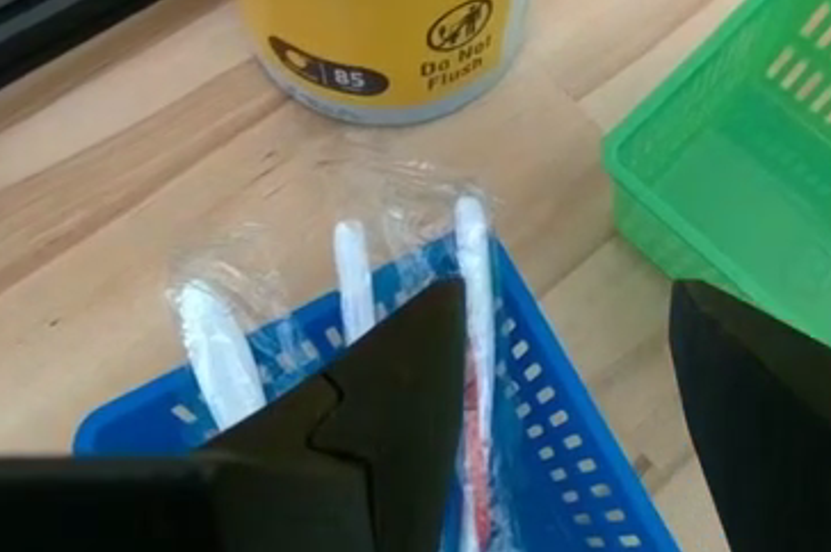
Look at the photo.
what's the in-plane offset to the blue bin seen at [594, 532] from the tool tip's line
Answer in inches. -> 1 right, 4 down
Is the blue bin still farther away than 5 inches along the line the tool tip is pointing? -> no
